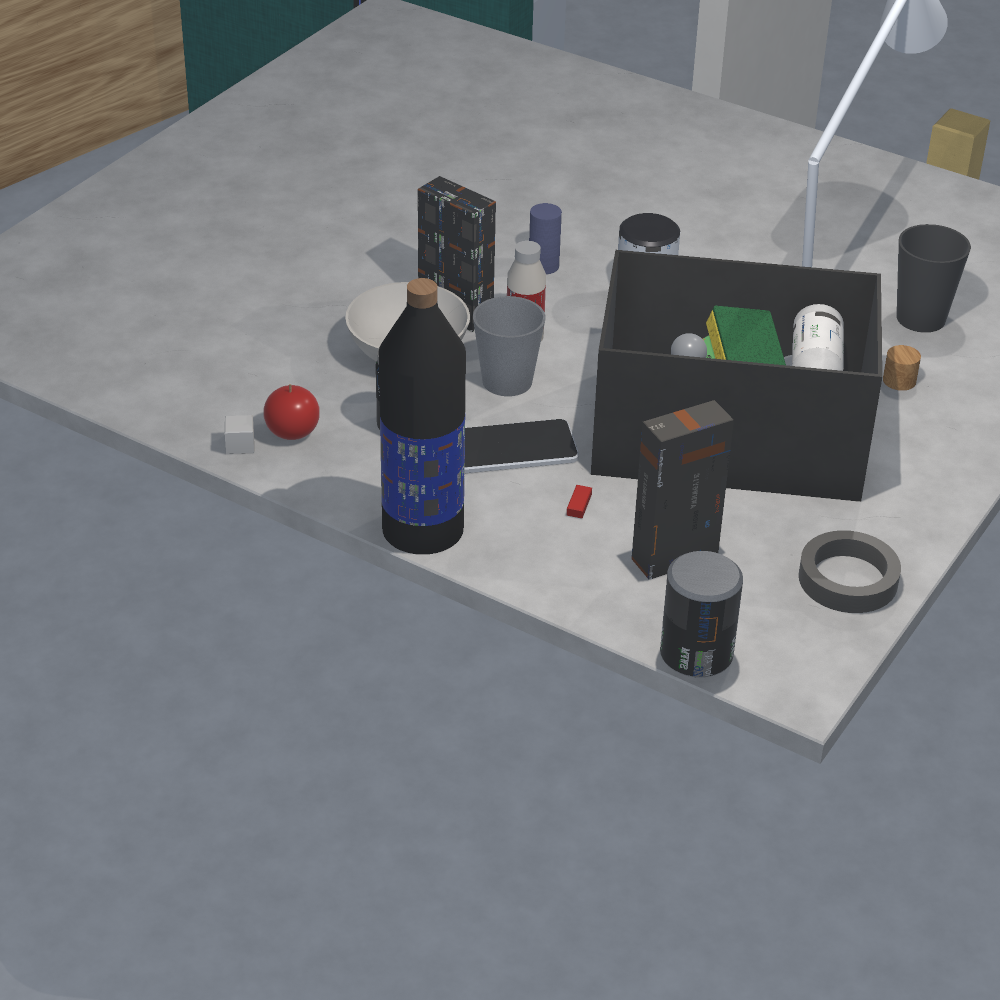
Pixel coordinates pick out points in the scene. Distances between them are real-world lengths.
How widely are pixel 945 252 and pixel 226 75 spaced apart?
2.01 metres

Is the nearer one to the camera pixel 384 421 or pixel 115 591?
pixel 384 421

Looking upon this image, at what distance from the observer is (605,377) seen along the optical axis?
2223 mm

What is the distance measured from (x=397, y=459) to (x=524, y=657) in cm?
119.5

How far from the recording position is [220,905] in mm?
2880

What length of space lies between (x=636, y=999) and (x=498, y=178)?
112.0 centimetres

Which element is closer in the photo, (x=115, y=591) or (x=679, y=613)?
(x=679, y=613)

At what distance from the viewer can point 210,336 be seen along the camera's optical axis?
2.50m

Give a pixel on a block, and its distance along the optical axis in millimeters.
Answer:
(579, 501), 2254 millimeters

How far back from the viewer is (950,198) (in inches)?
109.68

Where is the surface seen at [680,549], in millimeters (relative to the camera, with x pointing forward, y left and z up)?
(2168, -189, -52)

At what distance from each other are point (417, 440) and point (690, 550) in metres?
0.32

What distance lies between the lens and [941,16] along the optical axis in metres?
2.50

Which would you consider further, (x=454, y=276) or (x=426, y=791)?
(x=426, y=791)

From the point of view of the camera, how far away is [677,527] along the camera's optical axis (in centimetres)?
214.5

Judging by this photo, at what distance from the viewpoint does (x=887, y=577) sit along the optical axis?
7.053 ft

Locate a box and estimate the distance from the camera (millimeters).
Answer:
[457,241], 2455 millimeters

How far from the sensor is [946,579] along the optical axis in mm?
2210

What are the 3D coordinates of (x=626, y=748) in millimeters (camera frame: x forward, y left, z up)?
(3128, -191, -376)
